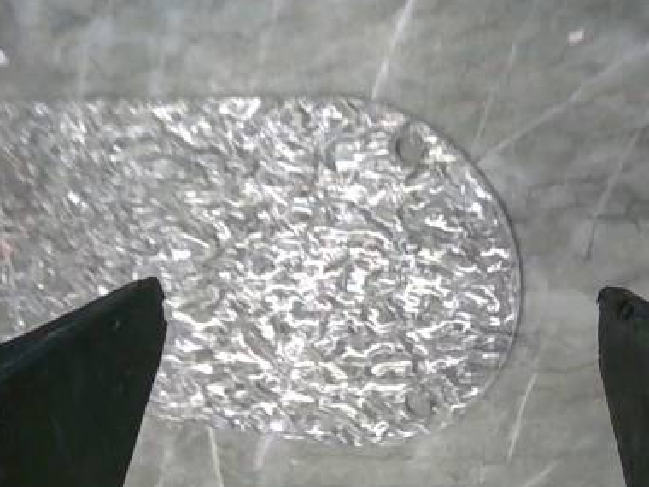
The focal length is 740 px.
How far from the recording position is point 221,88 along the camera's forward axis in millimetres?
245

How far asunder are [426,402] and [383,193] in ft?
0.23

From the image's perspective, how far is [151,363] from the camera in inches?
5.98

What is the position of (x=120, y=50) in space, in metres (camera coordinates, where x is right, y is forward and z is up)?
(-0.068, 0.256, 0.066)

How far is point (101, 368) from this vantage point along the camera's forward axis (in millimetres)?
127

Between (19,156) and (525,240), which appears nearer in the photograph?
(525,240)

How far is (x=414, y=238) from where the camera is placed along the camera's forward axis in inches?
9.13

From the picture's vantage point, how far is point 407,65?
0.719ft

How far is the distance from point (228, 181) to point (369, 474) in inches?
4.40

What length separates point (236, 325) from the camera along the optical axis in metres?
0.27

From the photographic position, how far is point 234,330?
26.6 cm

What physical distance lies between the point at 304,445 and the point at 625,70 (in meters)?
0.17

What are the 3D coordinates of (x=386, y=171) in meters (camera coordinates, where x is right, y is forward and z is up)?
(0.020, 0.230, 0.022)

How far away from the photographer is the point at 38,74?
0.889ft

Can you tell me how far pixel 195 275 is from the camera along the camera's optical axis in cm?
26.6

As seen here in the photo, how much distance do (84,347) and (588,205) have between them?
0.482ft

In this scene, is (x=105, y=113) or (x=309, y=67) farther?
(x=105, y=113)

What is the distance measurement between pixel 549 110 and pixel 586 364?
0.08 meters

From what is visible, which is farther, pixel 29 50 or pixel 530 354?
pixel 29 50

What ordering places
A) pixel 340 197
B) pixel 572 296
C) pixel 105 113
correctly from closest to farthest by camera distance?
pixel 572 296 < pixel 340 197 < pixel 105 113

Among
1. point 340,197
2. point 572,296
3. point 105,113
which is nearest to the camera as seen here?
point 572,296

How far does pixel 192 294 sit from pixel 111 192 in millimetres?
46

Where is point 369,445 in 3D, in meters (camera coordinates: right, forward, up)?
(0.016, 0.258, -0.069)
